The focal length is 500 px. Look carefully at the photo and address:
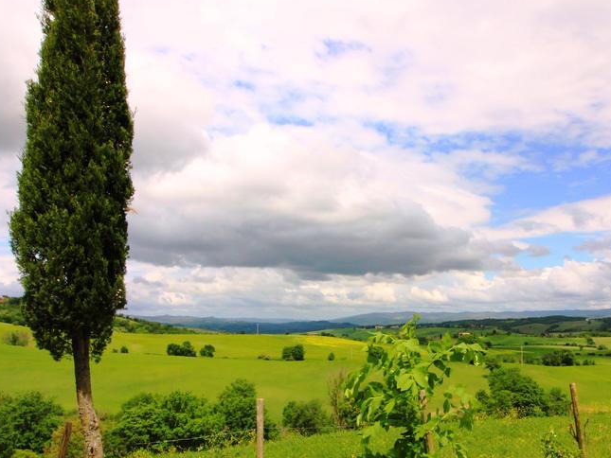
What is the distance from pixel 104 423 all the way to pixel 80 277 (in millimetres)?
29623

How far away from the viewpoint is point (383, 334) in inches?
130

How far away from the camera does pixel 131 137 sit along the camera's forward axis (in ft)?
33.4

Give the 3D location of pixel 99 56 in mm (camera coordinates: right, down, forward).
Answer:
(-3712, -3078, 10111)

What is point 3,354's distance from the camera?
199ft

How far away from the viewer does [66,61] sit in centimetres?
965

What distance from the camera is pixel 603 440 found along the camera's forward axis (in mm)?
18653

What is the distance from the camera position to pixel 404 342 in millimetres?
3206

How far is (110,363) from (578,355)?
6644 centimetres

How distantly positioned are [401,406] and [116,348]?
258 feet

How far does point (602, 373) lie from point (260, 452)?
187ft

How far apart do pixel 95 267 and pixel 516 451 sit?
16.3 meters

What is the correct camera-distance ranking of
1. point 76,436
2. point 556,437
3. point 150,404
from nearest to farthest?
point 556,437, point 76,436, point 150,404

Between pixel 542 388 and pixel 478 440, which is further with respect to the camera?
pixel 542 388

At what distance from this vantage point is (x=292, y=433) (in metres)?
36.0

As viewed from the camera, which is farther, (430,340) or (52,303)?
(52,303)

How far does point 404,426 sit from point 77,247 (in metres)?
7.56

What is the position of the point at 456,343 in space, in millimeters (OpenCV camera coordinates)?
(1047, 802, 3286)

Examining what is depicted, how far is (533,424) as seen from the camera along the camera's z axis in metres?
23.9

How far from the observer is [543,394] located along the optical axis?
129ft

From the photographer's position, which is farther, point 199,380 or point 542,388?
point 199,380

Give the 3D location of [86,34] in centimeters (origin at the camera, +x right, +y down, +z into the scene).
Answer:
(-385, -338, 991)

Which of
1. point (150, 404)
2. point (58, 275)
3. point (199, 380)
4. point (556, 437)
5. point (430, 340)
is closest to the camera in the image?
point (430, 340)
